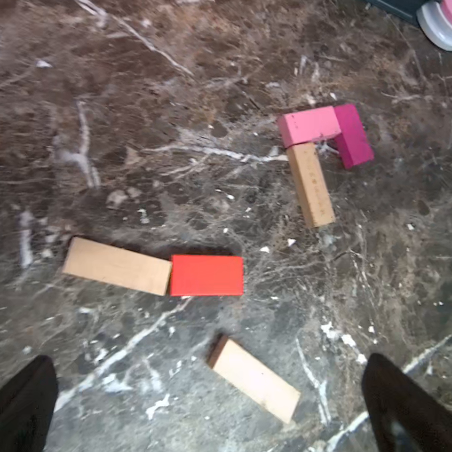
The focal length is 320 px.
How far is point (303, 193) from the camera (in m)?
0.302
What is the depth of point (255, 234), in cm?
28.9
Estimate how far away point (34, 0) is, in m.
0.274
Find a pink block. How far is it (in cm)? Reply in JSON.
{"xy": [313, 124], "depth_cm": 31.5}
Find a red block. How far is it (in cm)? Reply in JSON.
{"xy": [202, 275], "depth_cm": 25.2}
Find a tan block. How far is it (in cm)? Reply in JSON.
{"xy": [96, 262], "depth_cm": 23.2}
